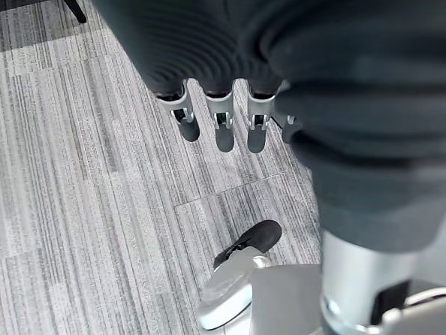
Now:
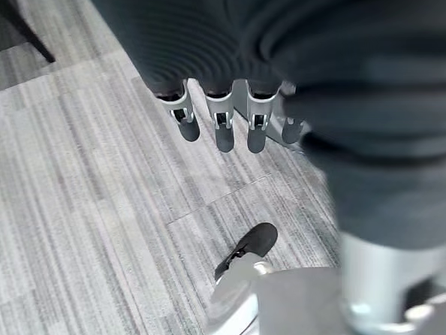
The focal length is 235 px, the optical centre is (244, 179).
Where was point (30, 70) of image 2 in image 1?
[60, 28]
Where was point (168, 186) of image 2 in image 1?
[181, 169]
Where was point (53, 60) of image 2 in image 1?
[84, 21]
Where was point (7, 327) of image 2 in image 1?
[10, 279]
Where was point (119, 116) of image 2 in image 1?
[142, 90]
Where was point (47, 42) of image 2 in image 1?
[81, 0]
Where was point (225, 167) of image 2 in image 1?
[240, 158]
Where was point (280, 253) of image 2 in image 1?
[281, 252]
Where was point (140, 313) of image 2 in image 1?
[138, 287]
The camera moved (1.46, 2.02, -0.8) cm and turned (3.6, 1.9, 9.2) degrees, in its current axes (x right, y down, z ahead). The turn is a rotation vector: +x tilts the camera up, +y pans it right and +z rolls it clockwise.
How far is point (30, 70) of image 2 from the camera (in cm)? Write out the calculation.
Same point in image 1: (60, 28)
Lens distortion: small
Without the rotation = (60, 28) rotated by (-3.6, -1.9, -9.2) degrees = (33, 75)
Shift in y = 75 - 70 = 5 px, too small to triangulate
Depth by eye ≈ 64.0 cm
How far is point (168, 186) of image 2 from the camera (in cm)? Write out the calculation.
Same point in image 1: (181, 169)
Lens distortion: small
Without the rotation = (181, 169) rotated by (-3.6, -1.9, -9.2) degrees = (173, 195)
Shift in y = 195 - 186 = 9 px, too small to triangulate
Depth by eye ≈ 58.1 cm
